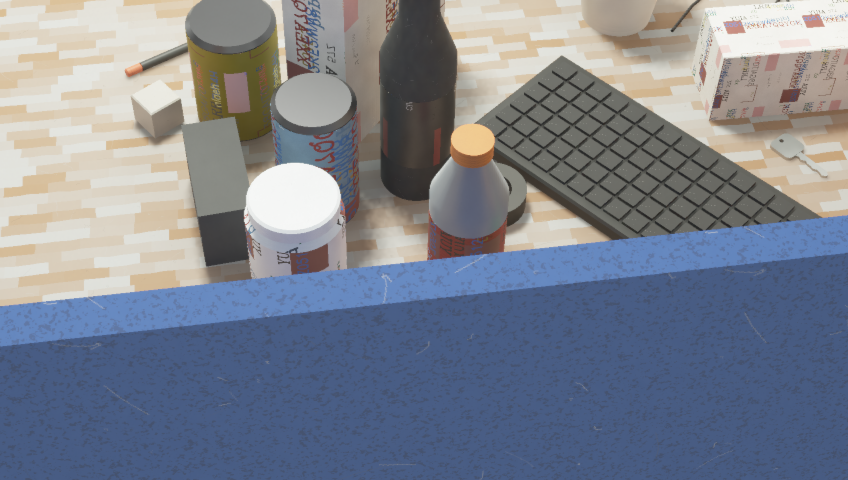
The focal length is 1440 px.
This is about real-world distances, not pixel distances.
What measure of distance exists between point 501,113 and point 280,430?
2.088ft

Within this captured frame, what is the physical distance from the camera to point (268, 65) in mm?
1180

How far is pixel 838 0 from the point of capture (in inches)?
49.13

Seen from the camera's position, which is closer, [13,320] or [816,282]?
[13,320]

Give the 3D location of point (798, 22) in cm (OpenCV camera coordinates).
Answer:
(31.9, -18.5, 122.9)

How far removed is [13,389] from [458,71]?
76.0cm

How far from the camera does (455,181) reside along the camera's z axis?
3.301 feet

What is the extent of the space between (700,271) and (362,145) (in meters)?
0.662

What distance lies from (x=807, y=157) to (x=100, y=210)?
1.954ft

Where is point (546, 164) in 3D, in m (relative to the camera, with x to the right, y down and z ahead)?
(0.102, -0.063, 1.199)

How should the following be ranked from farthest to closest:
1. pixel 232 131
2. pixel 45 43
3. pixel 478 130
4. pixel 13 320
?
pixel 45 43, pixel 232 131, pixel 478 130, pixel 13 320

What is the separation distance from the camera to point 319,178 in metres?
1.050

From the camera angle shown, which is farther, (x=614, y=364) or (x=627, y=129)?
(x=627, y=129)

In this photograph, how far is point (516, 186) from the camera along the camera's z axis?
3.873ft

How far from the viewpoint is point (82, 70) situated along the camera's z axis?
1.284 metres

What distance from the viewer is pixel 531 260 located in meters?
0.599

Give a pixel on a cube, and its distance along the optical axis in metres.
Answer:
[157, 108], 1.214 metres

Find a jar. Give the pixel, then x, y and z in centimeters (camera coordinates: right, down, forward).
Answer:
(294,222), at (-9.2, -1.2, 102.3)

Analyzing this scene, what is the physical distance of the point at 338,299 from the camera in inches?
22.99
